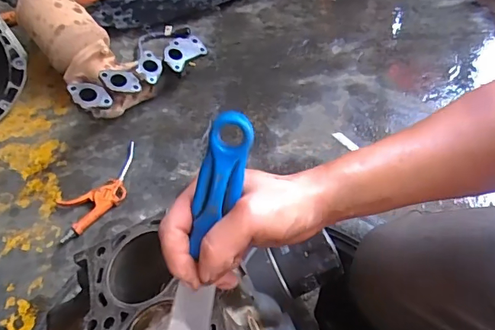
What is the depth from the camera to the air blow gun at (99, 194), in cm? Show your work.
Edges: (132, 141), (59, 245)
Physical span parallel to the image plane ≈ 24.9 cm
Span in the image = √((132 − 59)² + (245 − 141)²) = 127 px
Focal length ≈ 450 px
Depth = focal length × physical span / span in the image = 450 × 24.9 / 127 = 88.2 cm
